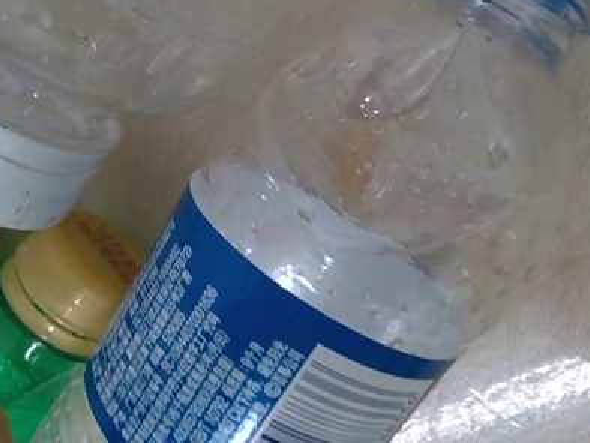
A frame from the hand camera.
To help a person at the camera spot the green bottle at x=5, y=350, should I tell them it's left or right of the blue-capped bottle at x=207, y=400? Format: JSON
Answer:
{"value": "left"}
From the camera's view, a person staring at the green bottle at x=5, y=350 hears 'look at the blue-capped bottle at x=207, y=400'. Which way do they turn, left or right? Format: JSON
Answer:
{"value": "right"}
